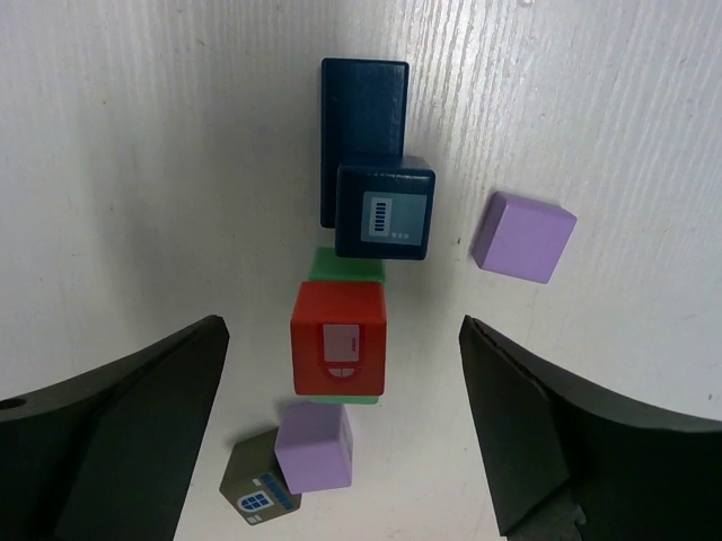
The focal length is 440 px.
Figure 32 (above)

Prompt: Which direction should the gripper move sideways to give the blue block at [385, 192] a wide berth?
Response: left

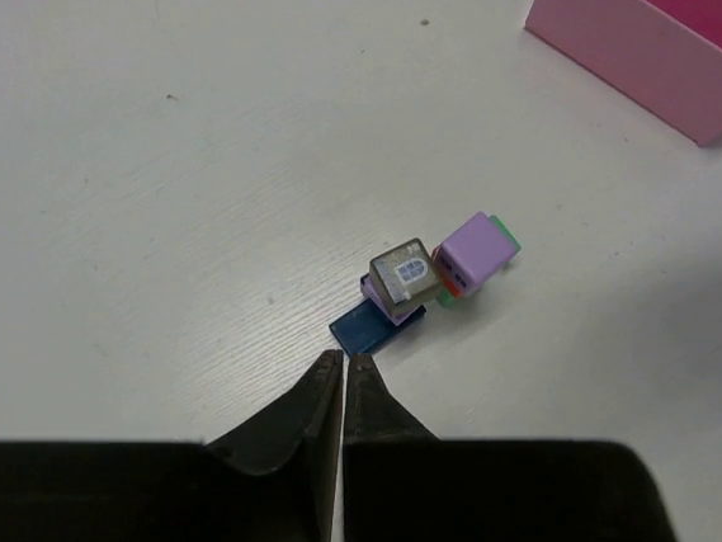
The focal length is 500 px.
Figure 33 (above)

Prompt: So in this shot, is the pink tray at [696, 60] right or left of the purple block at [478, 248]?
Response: right

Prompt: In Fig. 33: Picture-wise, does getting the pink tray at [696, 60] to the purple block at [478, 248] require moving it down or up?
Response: down

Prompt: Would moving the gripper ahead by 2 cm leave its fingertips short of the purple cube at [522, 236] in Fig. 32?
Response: yes

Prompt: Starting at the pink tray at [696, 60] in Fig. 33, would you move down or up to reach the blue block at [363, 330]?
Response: down

